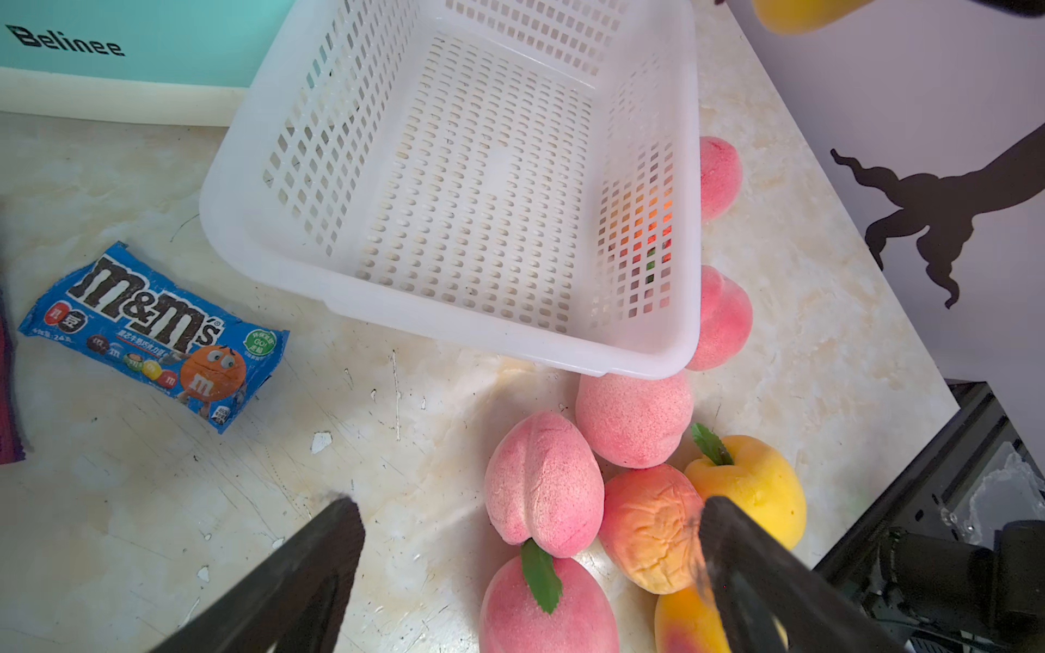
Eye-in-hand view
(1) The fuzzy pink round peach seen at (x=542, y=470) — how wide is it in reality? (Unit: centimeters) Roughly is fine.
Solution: 7
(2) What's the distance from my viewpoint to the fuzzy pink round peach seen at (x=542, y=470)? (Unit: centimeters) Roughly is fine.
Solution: 21
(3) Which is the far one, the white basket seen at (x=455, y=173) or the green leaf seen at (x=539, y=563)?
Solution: white basket
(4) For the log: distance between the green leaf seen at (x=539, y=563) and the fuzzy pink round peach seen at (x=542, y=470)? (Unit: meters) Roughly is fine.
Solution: 0.04
